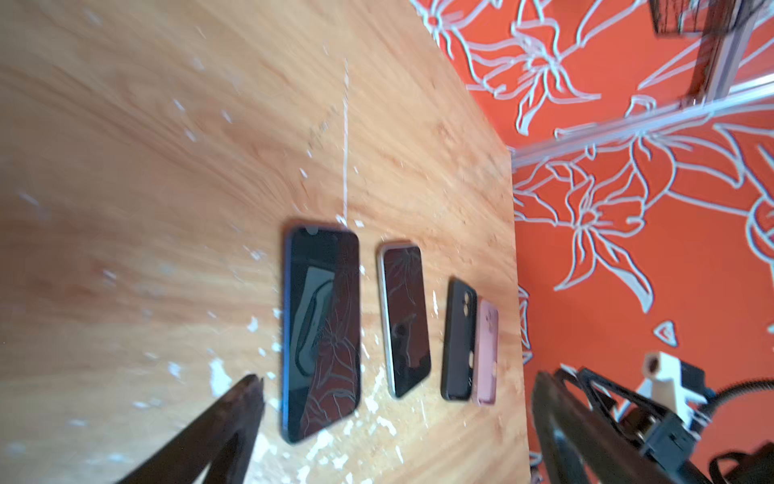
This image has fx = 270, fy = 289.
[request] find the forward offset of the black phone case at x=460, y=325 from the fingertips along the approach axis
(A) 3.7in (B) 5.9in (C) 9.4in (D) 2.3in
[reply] (C) 9.4in
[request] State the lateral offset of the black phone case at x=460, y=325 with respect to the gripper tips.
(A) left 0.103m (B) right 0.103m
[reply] (B) right 0.103m
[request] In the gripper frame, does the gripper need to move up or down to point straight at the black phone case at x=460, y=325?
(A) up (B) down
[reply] (B) down
